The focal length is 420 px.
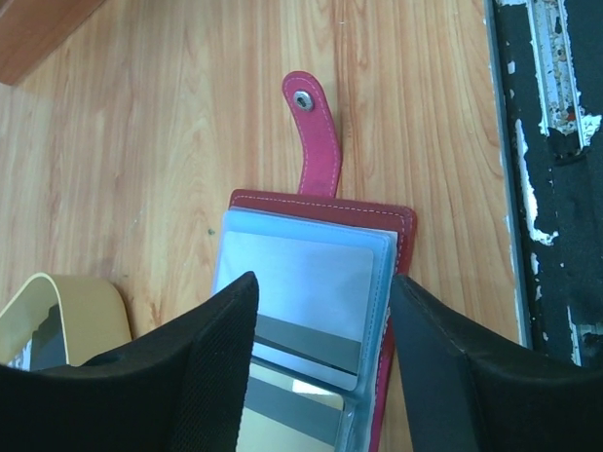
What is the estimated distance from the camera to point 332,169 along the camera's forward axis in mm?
188

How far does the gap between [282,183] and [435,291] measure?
0.305 feet

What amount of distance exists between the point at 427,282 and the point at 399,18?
0.373 ft

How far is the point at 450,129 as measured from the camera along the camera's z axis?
0.158 metres

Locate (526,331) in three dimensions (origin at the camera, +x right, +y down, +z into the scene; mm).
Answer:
(73, 34, 132)

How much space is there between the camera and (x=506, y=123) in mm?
146

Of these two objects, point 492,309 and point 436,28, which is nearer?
point 492,309

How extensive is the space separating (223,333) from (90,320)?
18.0 cm

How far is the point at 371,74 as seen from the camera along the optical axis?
18.5cm

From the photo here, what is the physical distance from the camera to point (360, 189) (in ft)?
0.590

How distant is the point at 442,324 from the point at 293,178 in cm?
12.4

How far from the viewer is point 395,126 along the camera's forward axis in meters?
0.174

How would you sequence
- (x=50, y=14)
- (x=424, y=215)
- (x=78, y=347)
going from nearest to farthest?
(x=424, y=215) < (x=78, y=347) < (x=50, y=14)

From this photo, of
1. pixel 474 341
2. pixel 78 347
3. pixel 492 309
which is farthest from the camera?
pixel 78 347

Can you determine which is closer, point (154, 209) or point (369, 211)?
point (369, 211)

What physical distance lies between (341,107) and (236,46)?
3.72 inches

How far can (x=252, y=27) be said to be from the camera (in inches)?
9.51

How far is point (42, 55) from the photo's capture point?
43.5 cm

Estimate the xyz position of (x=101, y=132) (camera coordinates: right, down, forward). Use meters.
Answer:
(-0.156, -0.073, 0.338)

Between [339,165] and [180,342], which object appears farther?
[339,165]

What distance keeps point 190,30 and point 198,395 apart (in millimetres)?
262

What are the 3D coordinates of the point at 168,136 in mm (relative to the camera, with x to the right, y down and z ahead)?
(-86, -58, 279)

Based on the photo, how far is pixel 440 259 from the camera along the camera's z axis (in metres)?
0.153
